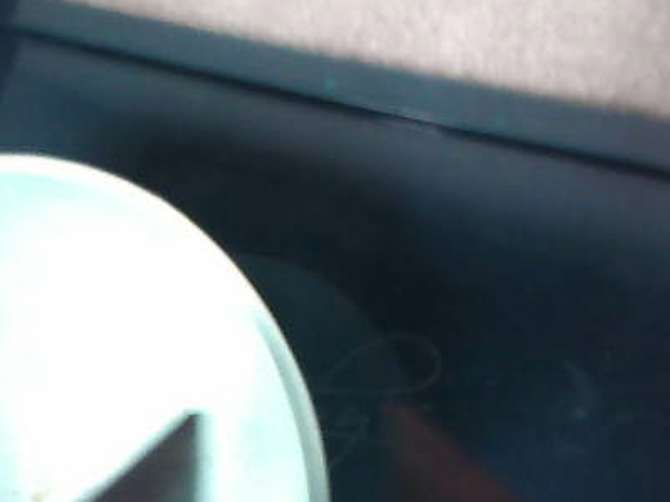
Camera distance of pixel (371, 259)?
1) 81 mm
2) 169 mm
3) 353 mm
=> 2
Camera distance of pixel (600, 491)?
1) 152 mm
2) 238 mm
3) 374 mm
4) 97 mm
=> 1
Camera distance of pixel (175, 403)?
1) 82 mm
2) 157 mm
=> 2
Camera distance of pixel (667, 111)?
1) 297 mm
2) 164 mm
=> 2
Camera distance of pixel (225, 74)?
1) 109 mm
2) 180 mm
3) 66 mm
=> 2
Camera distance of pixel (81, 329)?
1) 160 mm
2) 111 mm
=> 1
